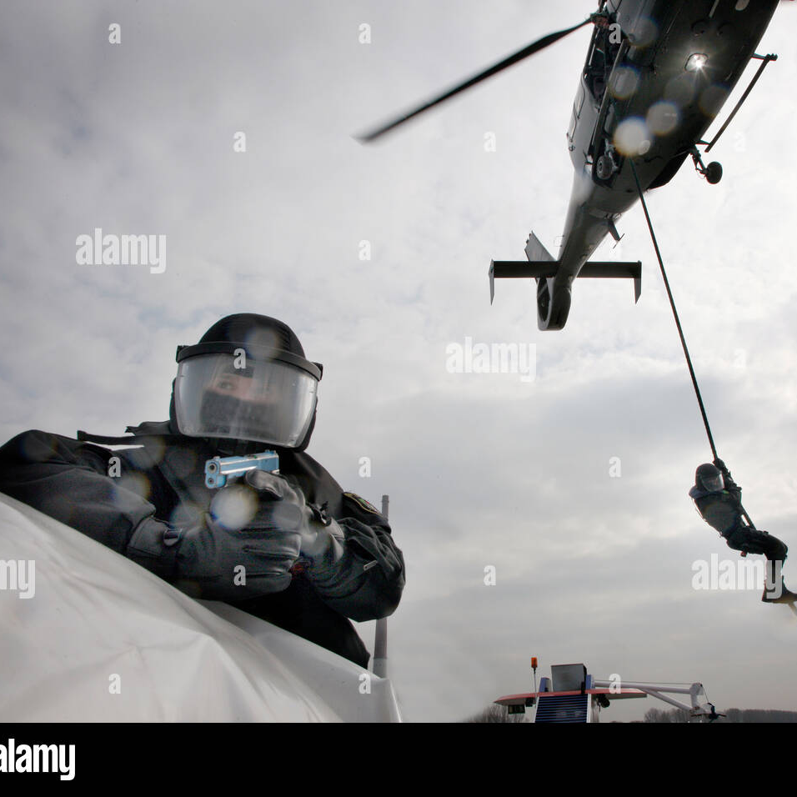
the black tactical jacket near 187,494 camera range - 1.2 m.
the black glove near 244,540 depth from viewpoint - 1.1 m.
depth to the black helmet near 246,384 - 1.3 m.
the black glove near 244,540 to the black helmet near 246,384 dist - 0.4 m.
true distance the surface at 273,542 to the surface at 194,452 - 0.3 m.
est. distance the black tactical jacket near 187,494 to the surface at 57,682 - 0.7 m.
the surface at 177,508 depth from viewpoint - 1.2 m.
